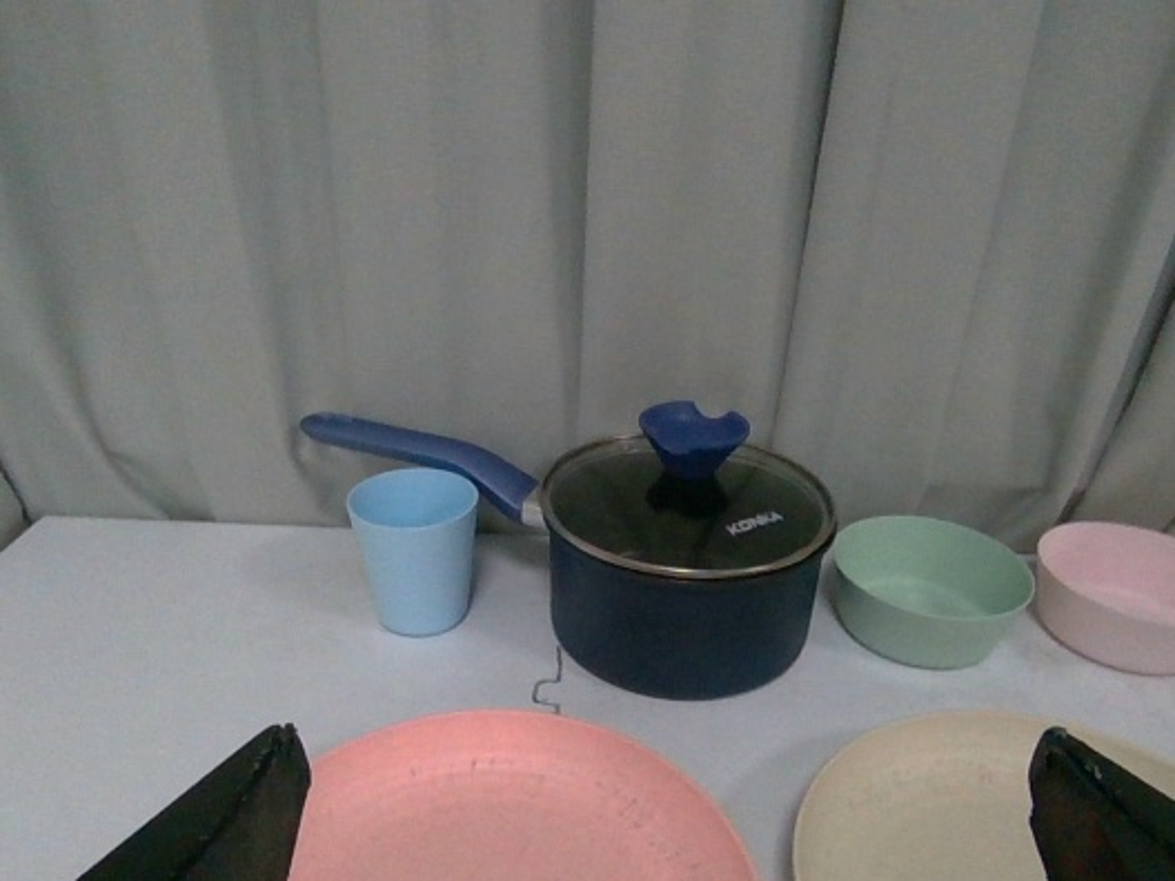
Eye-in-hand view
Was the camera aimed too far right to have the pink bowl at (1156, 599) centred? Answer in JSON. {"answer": "no"}
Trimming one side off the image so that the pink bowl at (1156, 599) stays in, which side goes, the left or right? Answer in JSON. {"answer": "left"}
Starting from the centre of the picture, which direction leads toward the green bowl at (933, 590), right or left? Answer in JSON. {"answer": "right"}
